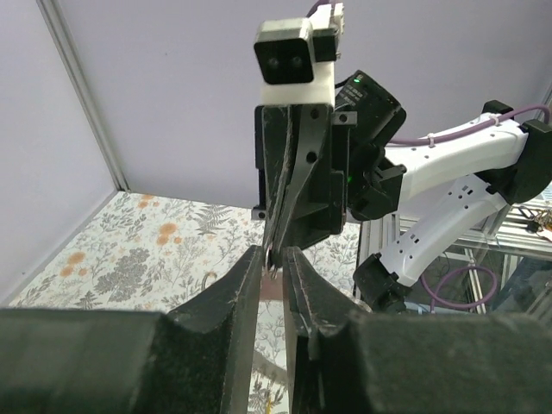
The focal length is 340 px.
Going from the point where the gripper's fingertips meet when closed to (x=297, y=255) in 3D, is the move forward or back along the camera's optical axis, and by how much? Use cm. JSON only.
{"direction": "back", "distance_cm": 2.2}

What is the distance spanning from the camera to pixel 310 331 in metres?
0.061

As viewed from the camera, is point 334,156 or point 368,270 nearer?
point 334,156

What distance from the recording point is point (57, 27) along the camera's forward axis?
743 millimetres

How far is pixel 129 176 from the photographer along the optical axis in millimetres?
1015

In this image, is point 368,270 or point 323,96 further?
point 368,270

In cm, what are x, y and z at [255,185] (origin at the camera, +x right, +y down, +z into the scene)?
(-6.1, -7.0, 92.2)

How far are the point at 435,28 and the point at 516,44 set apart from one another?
0.138 m

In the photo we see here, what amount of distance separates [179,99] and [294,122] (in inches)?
25.55

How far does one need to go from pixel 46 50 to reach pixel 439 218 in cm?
88.7

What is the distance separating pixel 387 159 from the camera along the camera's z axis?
380 millimetres

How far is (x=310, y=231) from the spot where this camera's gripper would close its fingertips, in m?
0.105

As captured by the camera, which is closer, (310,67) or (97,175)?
(310,67)

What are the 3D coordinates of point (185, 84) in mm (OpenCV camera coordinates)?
(-216, -297, 777)

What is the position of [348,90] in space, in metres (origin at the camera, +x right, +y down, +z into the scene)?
(0.066, -0.115, 0.316)

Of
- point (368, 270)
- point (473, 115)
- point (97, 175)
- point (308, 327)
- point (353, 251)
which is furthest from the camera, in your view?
point (97, 175)

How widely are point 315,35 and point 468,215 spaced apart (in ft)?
1.241

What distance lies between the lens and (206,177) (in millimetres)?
942

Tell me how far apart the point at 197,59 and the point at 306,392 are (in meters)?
0.780

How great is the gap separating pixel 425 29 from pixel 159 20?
0.527 metres

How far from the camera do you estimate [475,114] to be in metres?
0.664

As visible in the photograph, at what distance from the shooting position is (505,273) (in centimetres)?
103.1

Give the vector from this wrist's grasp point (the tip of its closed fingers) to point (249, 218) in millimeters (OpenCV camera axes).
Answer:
(-70, 0, 732)

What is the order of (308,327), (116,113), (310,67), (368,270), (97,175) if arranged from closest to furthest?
1. (308,327)
2. (310,67)
3. (368,270)
4. (116,113)
5. (97,175)

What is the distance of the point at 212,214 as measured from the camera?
0.899 metres

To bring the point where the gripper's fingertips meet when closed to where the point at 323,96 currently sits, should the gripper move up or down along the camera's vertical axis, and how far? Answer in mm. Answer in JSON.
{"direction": "up", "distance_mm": 104}

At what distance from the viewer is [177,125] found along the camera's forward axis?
2.811 feet
